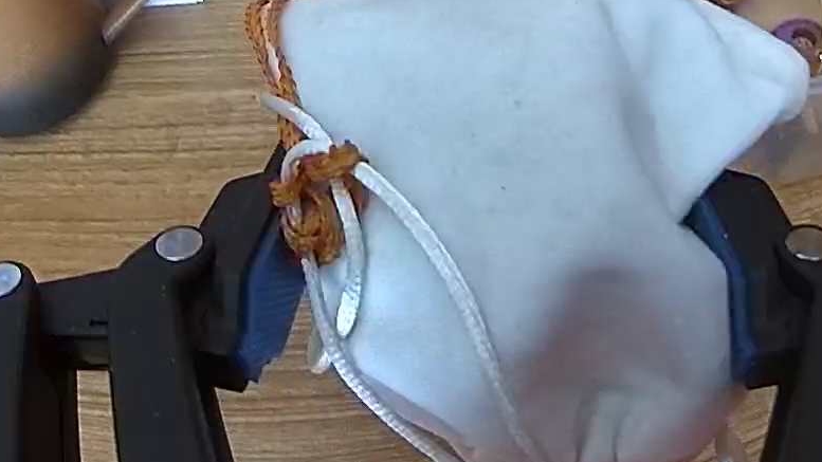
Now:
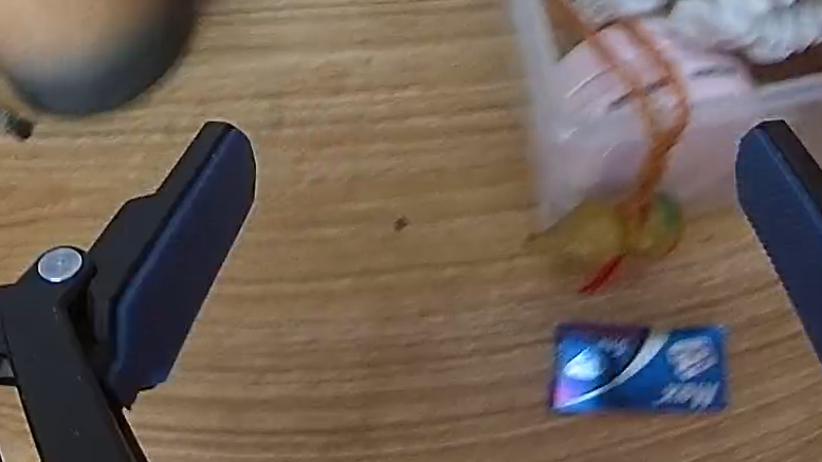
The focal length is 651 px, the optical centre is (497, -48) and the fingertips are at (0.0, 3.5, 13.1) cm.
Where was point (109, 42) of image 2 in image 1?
[38, 77]
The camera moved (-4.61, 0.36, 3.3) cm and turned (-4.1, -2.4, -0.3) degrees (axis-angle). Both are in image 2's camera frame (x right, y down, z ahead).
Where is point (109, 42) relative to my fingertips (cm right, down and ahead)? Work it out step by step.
In image 1: (38, 77)
Lens distortion: too large to triangulate
Depth by eye ≈ 18.0 cm
Right of the camera ≈ -12.4 cm
Down from the camera ≈ 2.9 cm
Offset = (right, down, depth) − fingertips = (-12.4, 2.9, 18.0) − (0.0, 3.5, 13.1) = (-12.4, -0.6, 4.9) cm
Would the fingertips close on that exact spot? no
